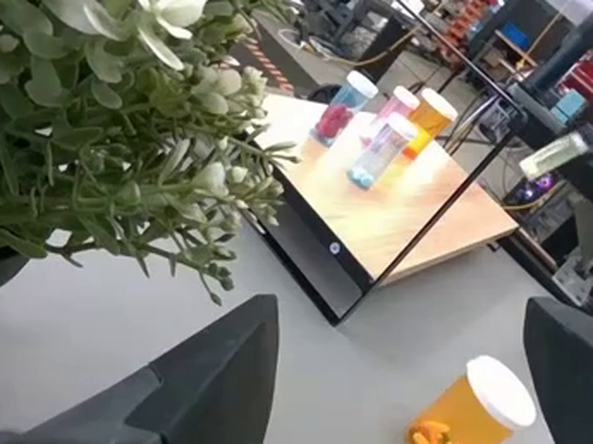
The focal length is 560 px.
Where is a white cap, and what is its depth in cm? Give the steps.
Location: (499, 389)
Endpoints: (470, 361), (532, 423)
Size in the image = √((532 - 470)² + (423 - 361)²) = 88 px
Physical size ≈ 4.4 cm
Depth = focal length · physical size / size in the image = 560 · 4.4 / 88 = 28.0 cm
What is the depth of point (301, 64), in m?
3.07
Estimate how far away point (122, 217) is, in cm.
12.7
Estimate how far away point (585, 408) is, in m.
0.08
